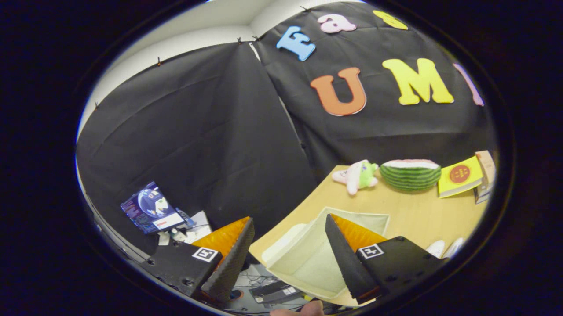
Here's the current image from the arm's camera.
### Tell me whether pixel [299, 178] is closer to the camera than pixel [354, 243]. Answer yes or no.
no

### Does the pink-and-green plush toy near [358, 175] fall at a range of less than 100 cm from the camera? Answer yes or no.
yes

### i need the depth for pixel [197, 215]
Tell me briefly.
Around 85.6 cm.

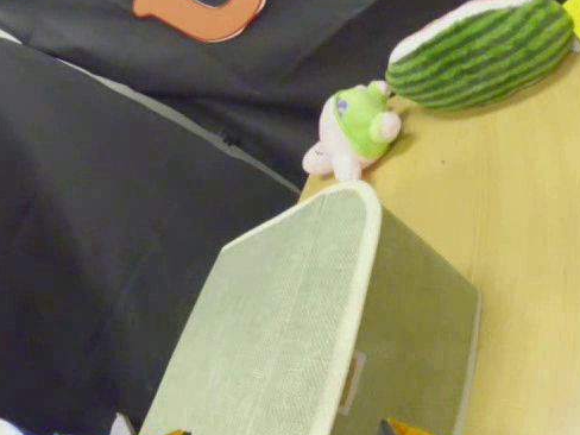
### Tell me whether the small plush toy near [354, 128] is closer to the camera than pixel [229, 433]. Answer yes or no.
no

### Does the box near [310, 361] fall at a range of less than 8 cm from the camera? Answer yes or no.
no

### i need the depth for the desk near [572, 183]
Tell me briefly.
Around 29.3 cm.

